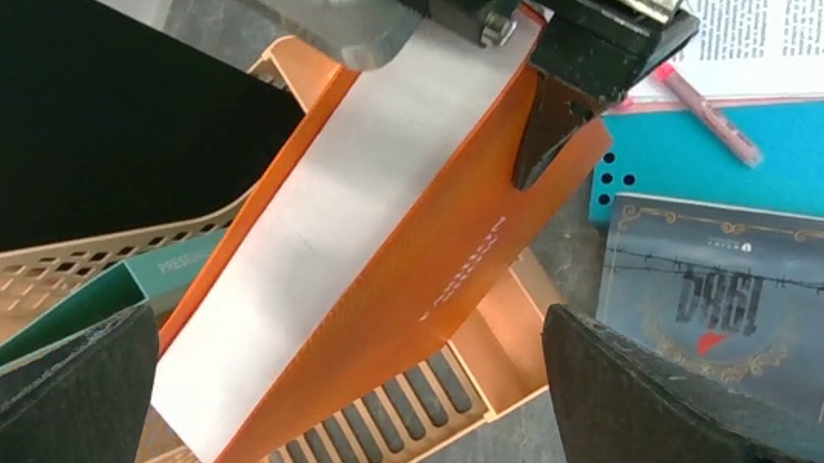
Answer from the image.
Prompt: Distance between end-effector fingertips and the orange Good Morning book at (386,223)? Round it. Don't use digits.
Response: four centimetres

